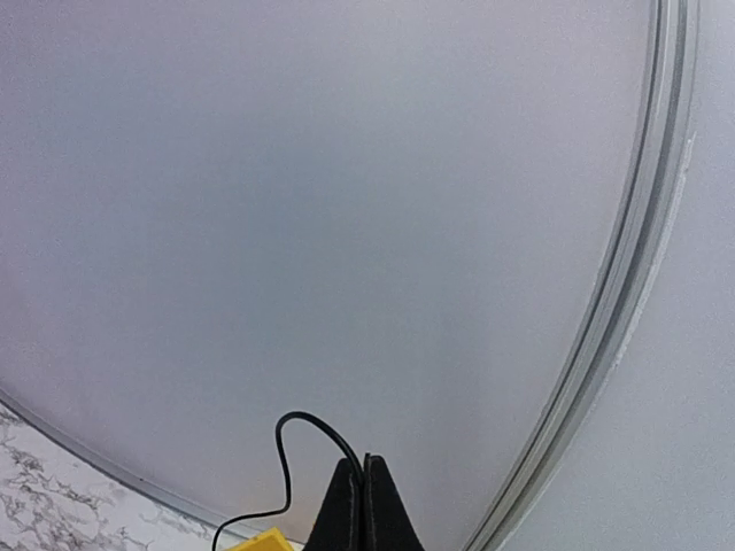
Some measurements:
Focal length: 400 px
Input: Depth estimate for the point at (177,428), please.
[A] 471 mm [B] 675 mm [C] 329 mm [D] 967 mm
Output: [A]
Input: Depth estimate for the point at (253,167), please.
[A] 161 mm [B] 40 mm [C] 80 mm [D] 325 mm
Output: [D]
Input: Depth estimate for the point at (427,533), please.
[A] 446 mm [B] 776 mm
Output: [A]
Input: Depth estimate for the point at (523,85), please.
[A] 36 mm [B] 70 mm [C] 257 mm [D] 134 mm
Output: [C]
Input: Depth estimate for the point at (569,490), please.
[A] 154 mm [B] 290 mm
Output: [B]
